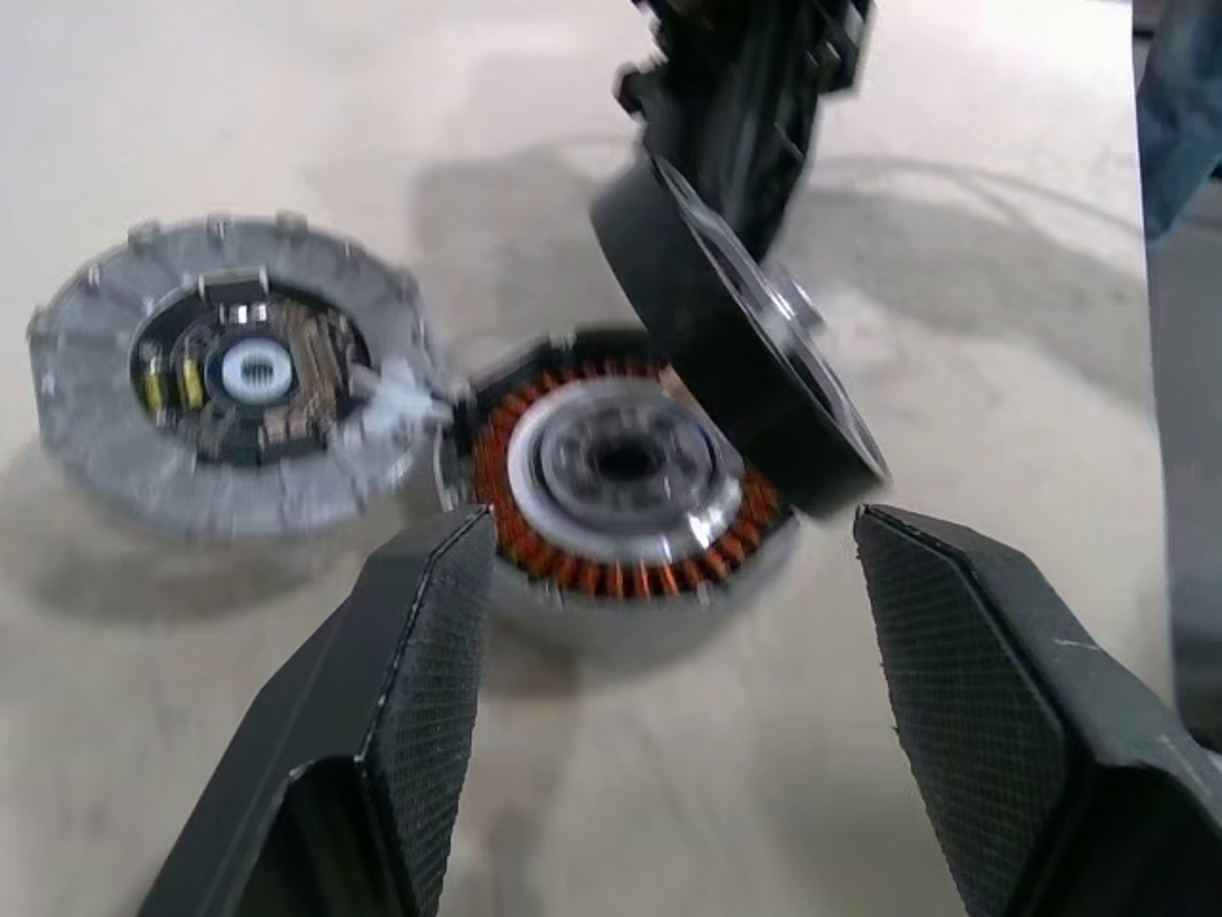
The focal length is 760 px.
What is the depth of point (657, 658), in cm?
16.4
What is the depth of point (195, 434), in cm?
15.5
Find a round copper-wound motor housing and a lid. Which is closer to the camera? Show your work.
Round copper-wound motor housing: pixel (587, 591), depth ~ 15.4 cm
Lid: pixel (732, 325), depth ~ 12.3 cm
Comparison: 12.3 < 15.4
Closer: lid
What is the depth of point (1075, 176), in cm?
30.8
